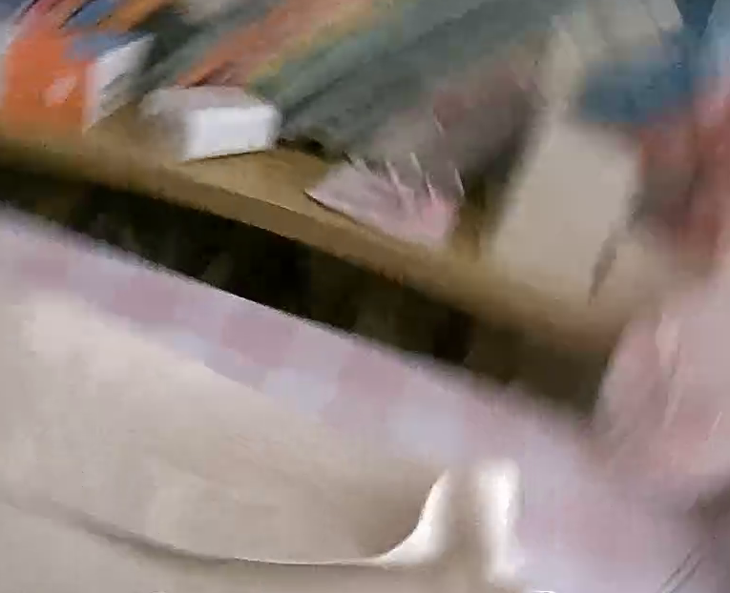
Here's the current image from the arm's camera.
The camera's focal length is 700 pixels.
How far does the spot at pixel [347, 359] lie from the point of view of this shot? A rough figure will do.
30 cm
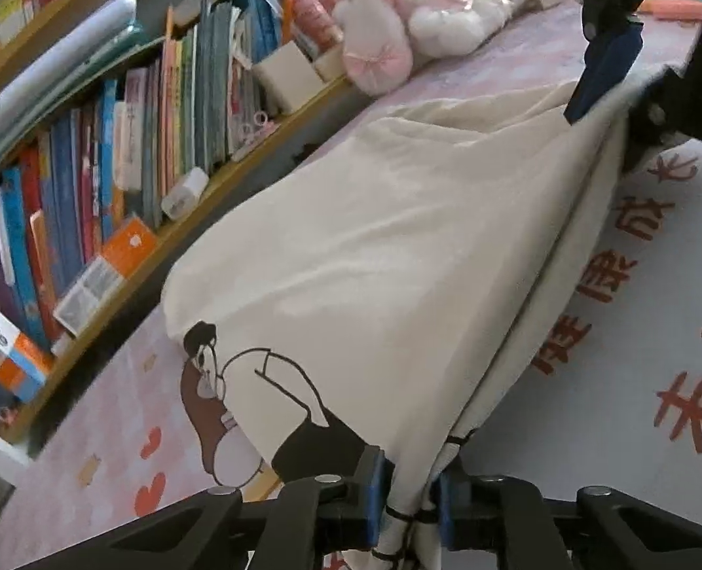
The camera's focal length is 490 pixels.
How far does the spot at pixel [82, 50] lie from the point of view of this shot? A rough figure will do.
39 cm
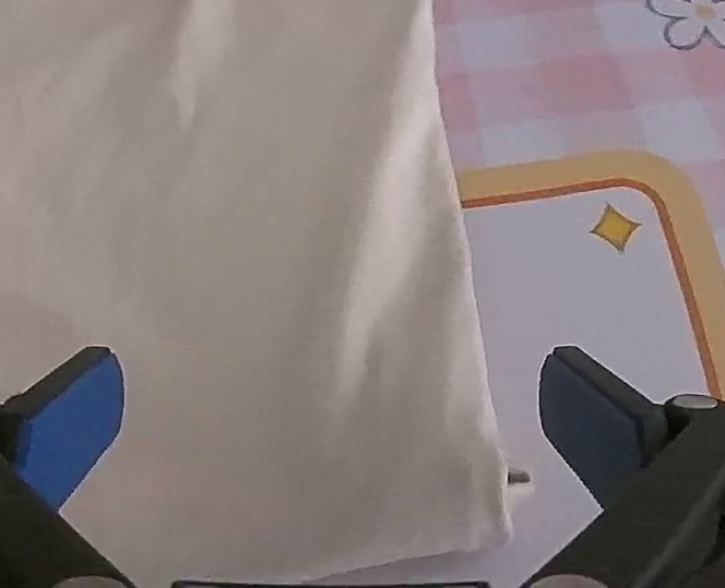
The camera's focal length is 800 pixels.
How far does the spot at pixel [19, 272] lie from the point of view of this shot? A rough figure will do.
25 cm
